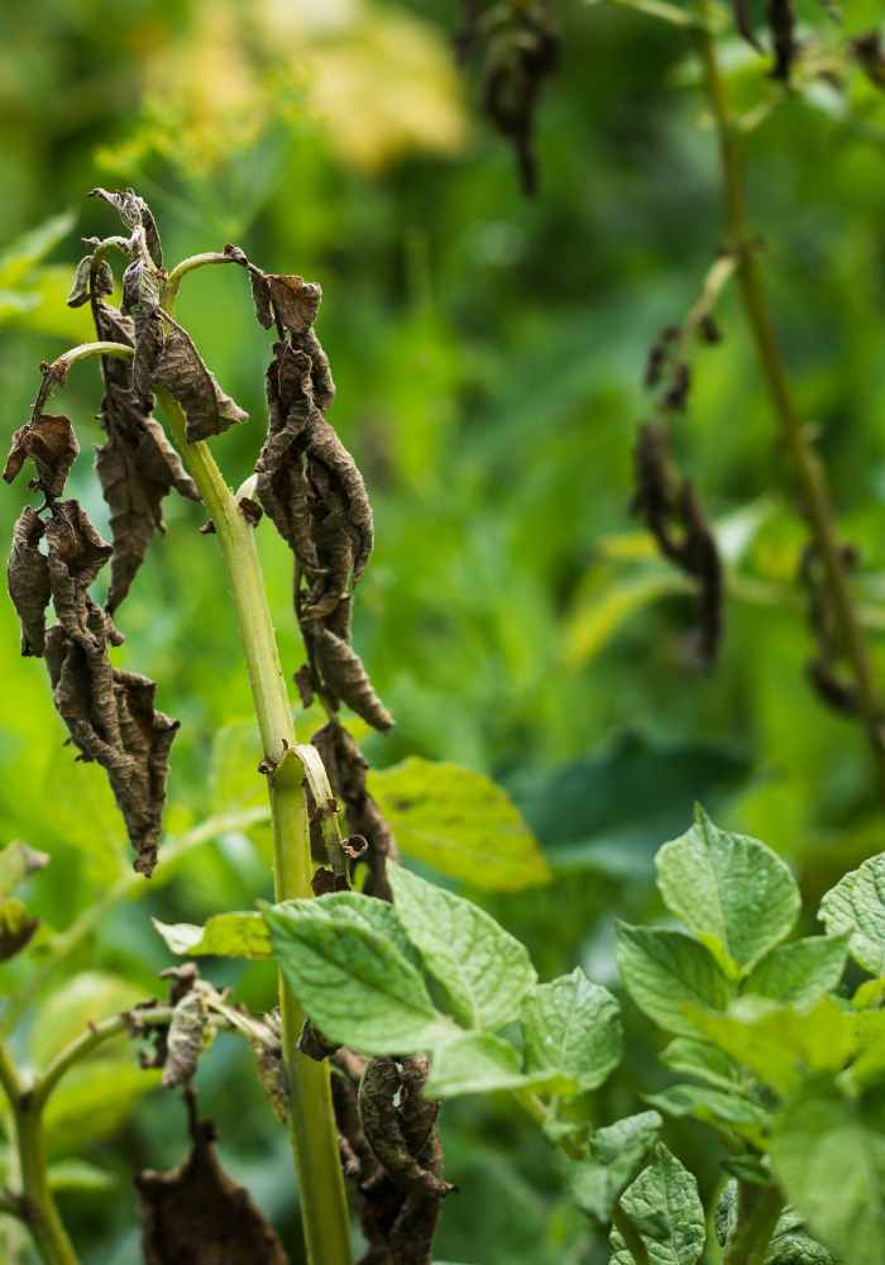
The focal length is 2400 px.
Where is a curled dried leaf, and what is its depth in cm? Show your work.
Position in the image: (29, 580)
Opposite edges: (27, 505), (34, 654)
Span in the image = sqrt((34 - 27)**2 + (654 - 505)**2) = 149 px
True span ~ 3.5 cm
Depth = focal length * true span / span in the image = 2400 * 3.5 / 149 = 56.4 cm
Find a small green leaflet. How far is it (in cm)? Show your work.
Position in the image: (354, 981)
Opposite edges: (263, 910), (433, 1046)
Span in the image = sqrt((433 - 263)**2 + (1046 - 910)**2) = 218 px
True span ~ 4.5 cm
Depth = focal length * true span / span in the image = 2400 * 4.5 / 218 = 49.5 cm
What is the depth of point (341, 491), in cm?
56.3
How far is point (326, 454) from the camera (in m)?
0.557
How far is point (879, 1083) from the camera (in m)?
0.486
